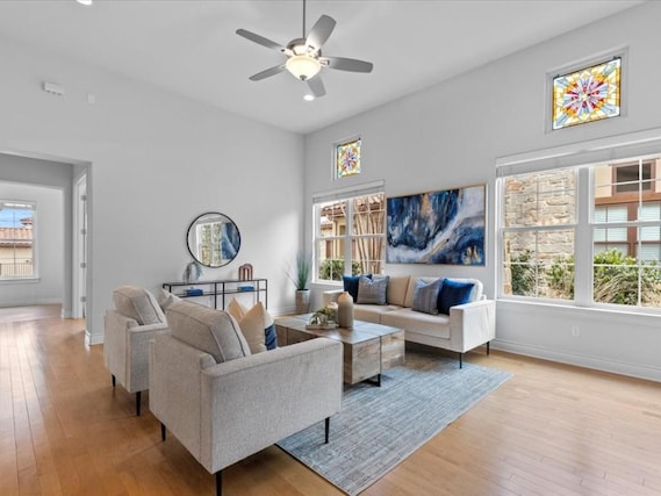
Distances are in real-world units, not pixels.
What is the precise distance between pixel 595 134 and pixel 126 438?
4892 mm

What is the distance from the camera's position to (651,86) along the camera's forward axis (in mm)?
3325

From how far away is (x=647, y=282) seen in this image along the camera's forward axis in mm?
3454

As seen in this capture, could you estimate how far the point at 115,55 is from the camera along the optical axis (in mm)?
4249

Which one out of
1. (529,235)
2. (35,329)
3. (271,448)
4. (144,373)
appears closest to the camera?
(271,448)

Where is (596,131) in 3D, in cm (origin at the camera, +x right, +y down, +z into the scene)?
(272, -119, 362)

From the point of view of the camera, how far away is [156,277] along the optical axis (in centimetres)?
513

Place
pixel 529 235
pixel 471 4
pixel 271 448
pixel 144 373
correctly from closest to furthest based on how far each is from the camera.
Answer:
pixel 271 448
pixel 144 373
pixel 471 4
pixel 529 235

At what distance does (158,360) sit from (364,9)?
3.45 meters

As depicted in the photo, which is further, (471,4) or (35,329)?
(35,329)

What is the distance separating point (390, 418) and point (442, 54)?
3.94 m

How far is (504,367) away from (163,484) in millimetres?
3292

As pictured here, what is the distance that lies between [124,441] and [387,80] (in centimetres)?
478

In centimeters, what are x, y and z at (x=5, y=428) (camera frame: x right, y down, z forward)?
(-223, 123, 242)

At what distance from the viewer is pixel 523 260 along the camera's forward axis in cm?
425

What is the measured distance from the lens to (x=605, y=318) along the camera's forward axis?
3.57 m

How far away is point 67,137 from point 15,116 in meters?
0.50

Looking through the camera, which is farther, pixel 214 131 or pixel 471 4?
pixel 214 131

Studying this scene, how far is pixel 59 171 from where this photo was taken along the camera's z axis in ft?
20.4

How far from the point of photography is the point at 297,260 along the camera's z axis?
6917 mm

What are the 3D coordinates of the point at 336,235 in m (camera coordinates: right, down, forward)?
(0.11, -0.24, 6.57)

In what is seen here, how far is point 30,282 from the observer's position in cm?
781

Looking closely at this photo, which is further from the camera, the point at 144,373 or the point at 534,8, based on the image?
the point at 534,8
